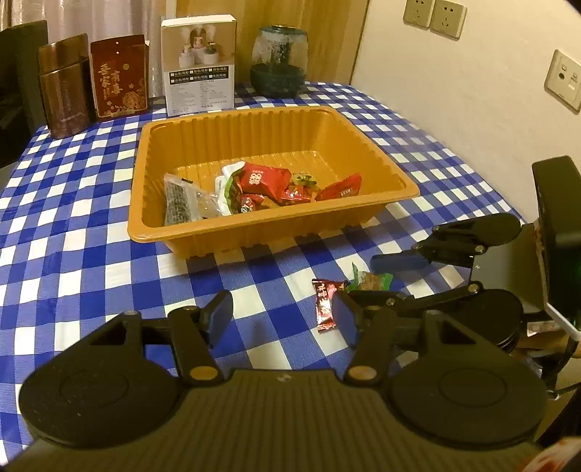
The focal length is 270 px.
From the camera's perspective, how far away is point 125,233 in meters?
0.25

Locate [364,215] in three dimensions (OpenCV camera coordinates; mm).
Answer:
(86, -15, 282)

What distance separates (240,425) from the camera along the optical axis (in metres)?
0.04

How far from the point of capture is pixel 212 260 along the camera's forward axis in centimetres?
24.8

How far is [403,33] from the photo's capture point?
496 mm

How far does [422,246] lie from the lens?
0.21 m

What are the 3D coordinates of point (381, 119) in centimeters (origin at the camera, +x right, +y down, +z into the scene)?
(22.5, -25.3, 56.1)

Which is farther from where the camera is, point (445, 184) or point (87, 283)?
point (445, 184)

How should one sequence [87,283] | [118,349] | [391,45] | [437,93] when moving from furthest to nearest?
[391,45] > [437,93] > [87,283] > [118,349]

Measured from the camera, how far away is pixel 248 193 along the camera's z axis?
311 millimetres

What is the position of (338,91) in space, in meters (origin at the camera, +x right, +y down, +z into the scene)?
(0.149, -0.374, 0.659)

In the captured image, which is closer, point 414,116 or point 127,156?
point 127,156

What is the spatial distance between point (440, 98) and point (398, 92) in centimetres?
13.4

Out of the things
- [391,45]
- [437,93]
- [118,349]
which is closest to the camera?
[118,349]

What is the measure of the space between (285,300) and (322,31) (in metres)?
0.69

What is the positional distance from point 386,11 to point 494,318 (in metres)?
0.76

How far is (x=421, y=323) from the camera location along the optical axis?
8.3cm

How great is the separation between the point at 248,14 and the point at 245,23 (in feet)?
0.08

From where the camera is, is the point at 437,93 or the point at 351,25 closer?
the point at 437,93

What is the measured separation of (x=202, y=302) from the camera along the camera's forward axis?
21.5 cm

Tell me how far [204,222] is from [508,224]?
24.0cm

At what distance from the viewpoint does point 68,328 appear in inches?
6.59

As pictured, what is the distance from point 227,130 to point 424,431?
0.37 meters
